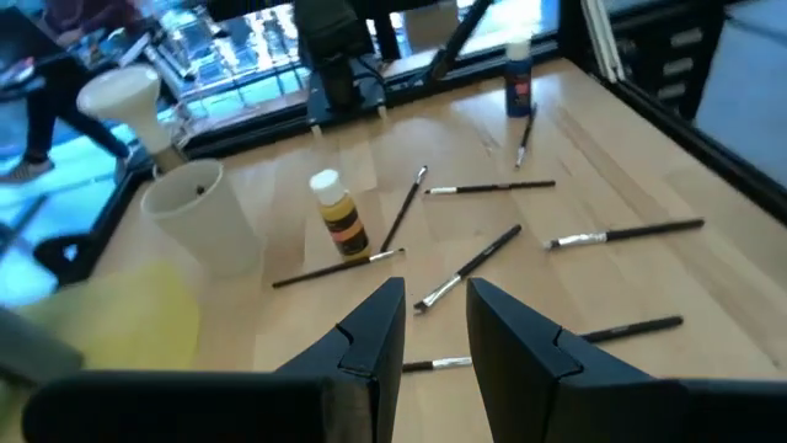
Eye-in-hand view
- Estimate the camera-relative 3D coordinates of the bottle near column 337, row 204. Units: millimetres. Axes: x right, y forward, z up.
= (-55, 366, 19)
- in camera coordinates (x right, y forward, z up), what is the position of the silver ferrule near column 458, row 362? use millimetres.
= (48, 311, -107)
